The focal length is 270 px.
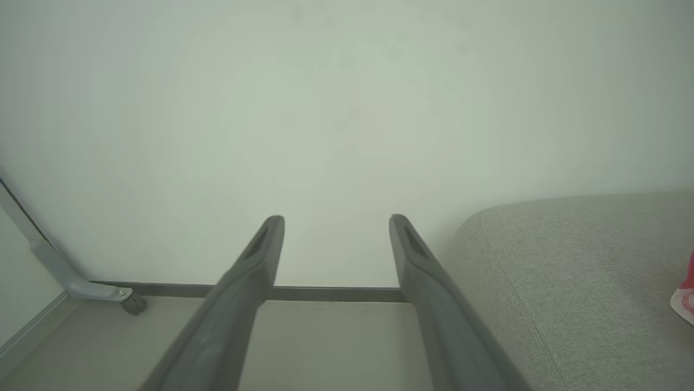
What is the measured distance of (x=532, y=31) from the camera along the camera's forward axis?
0.333m

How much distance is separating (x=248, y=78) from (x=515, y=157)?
447 mm

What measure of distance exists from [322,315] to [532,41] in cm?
65.6

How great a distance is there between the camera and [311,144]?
462 millimetres

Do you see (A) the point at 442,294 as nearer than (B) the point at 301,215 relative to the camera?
Yes

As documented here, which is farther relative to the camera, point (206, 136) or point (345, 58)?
point (206, 136)

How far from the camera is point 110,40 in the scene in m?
0.399

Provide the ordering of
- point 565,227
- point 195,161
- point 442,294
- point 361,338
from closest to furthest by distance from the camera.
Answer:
point 442,294 < point 565,227 < point 195,161 < point 361,338

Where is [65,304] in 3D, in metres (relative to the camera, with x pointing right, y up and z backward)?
(-0.825, -0.262, -0.730)

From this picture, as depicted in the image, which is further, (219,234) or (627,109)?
(219,234)

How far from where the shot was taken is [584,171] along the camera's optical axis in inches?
16.75

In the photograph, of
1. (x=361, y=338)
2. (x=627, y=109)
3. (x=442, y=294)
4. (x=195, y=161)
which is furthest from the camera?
(x=361, y=338)

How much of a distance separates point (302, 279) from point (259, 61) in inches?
18.68

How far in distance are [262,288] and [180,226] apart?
63.9 centimetres

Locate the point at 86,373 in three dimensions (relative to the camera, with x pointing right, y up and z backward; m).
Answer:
(-0.613, -0.373, -0.583)

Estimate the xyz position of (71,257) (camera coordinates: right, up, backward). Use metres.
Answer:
(-0.795, -0.123, -0.728)

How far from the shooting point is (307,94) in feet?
1.363

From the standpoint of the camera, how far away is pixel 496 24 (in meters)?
0.335

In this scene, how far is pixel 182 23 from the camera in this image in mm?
376

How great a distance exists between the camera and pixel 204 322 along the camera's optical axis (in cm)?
6.3

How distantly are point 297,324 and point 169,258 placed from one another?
37.3 centimetres

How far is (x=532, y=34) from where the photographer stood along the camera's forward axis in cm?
33.5

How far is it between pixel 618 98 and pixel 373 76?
1.161 feet
